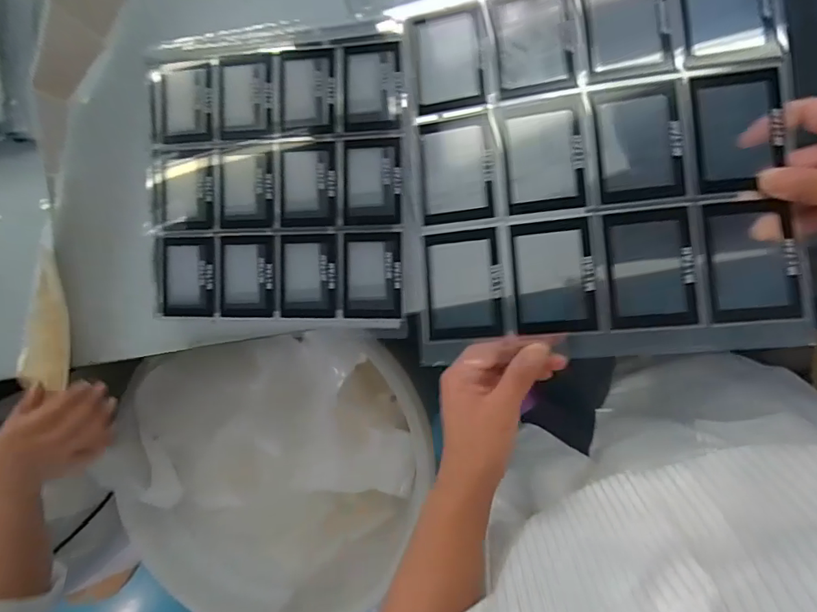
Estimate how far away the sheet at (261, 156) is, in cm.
50.1
